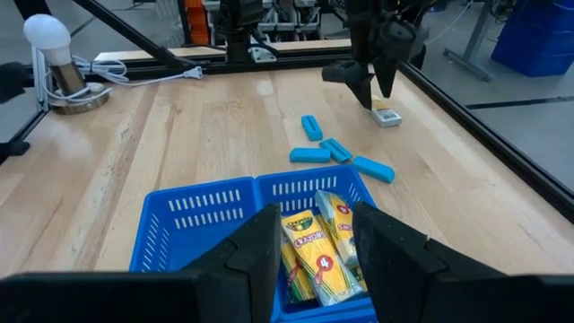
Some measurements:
How far should you strafe to line up with the small blue bin seen at [288, 188]? No need to be exact. Write numbers in words.
=> left: one centimetre
How far past the fingertips, in the pointing direction, is the small blue bin seen at [288, 188]? No need to be exact. Write numbers in words.
=> twenty centimetres
